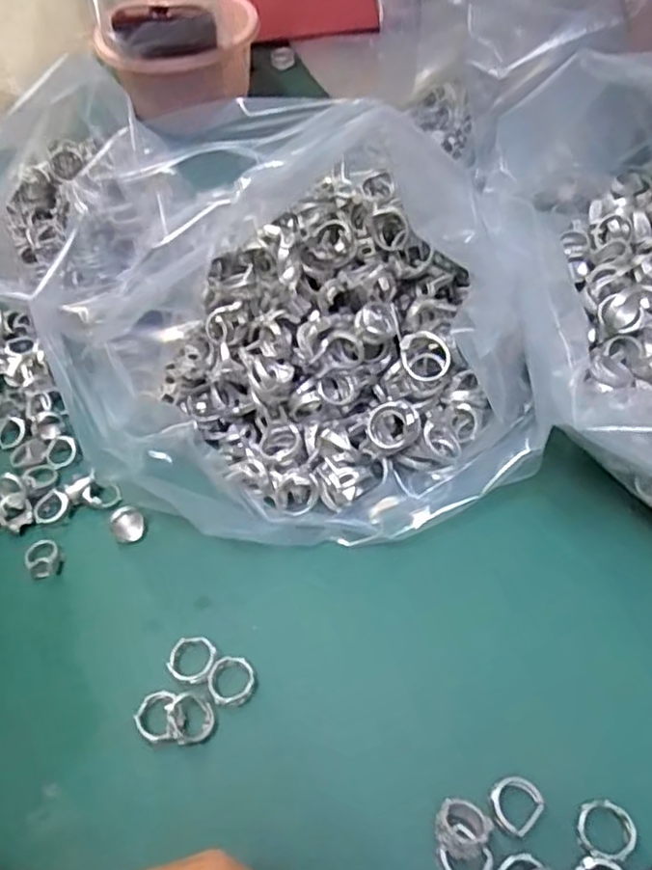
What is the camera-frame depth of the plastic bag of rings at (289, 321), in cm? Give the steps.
Opposite edges: (35, 321), (523, 321)
True span parallel to the image plane ≈ 29.3 cm
Span in the image = 523 - 35 = 488 px
Focal length ≈ 700 px
Depth = focal length * true span / span in the image = 700 * 29.3 / 488 = 42.0 cm
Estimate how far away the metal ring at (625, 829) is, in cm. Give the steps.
Opposite edges: (607, 799), (607, 861)
True span parallel to the image plane ≈ 2.7 cm
Span in the image = 861 - 799 = 62 px
Depth = focal length * true span / span in the image = 700 * 2.7 / 62 = 30.5 cm
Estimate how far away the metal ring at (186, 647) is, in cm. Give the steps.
Opposite edges: (167, 660), (215, 660)
True span parallel to the image plane ≈ 2.5 cm
Span in the image = 215 - 167 = 48 px
Depth = focal length * true span / span in the image = 700 * 2.5 / 48 = 36.5 cm
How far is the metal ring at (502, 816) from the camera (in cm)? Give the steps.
Opposite edges: (517, 776), (518, 838)
True span parallel to the image plane ≈ 2.8 cm
Span in the image = sqrt((518 - 517)^2 + (838 - 776)^2) = 62 px
Depth = focal length * true span / span in the image = 700 * 2.8 / 62 = 31.6 cm
